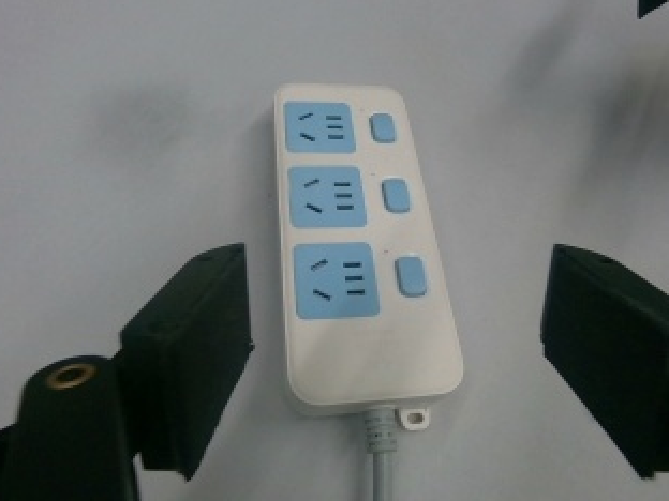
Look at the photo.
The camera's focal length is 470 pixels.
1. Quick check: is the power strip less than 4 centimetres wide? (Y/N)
N
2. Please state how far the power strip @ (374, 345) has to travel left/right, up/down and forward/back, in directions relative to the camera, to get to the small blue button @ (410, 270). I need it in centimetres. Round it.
2 right, 3 up and 2 forward
